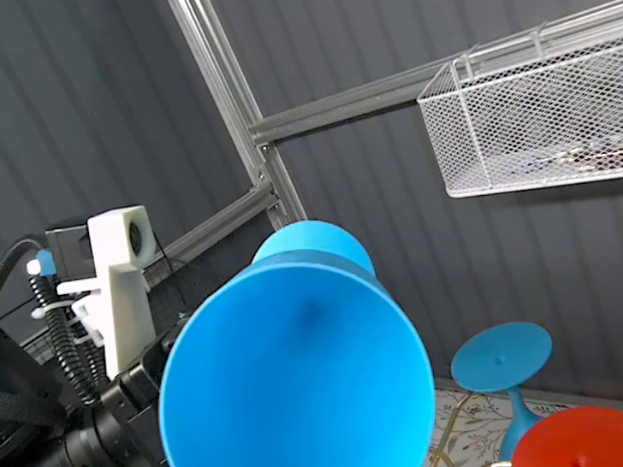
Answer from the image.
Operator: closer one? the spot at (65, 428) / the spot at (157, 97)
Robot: The spot at (65, 428)
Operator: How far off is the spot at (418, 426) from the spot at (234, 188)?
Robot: 83.8 cm
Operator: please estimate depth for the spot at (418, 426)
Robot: 16.9 cm
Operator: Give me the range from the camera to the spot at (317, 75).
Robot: 84.9 cm
